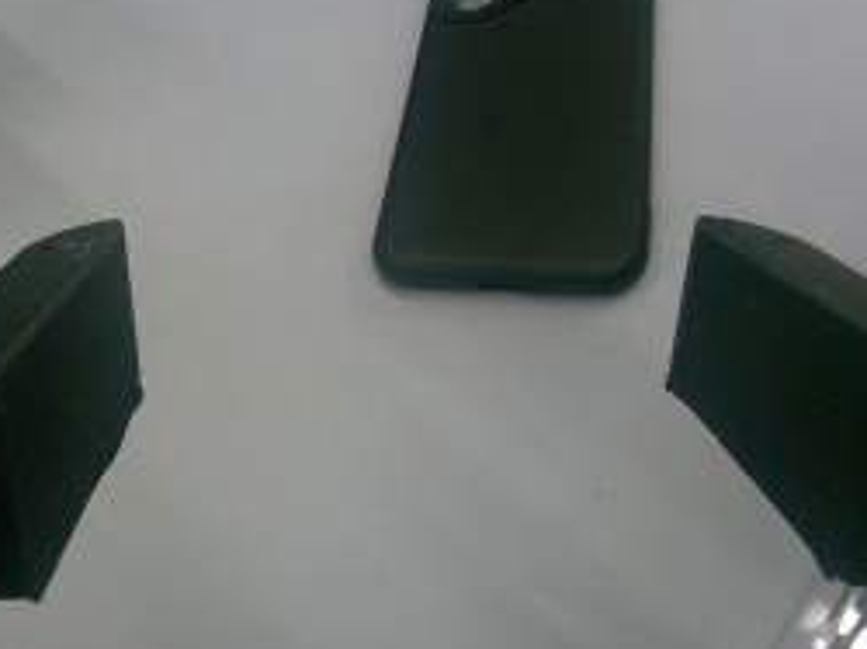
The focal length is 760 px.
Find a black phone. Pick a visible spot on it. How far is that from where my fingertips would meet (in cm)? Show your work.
Where the fingertips would meet: at (412, 324), depth ≈ 11.2 cm
Black phone: at (528, 88), depth ≈ 23.8 cm
Ahead = object depth - fingertip depth = 23.8 - 11.2 = 12.6 cm
Right of the fingertips ≈ 4.7 cm
Down from the fingertips ≈ -6.7 cm
Total distance = sqrt(ahead^2 + right^2 + down^2) = sqrt(12.6^2 + 4.7^2 + (-6.7)^2) = 15.0 cm
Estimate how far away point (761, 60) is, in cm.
23.1
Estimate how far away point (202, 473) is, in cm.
21.2
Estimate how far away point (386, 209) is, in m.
0.230
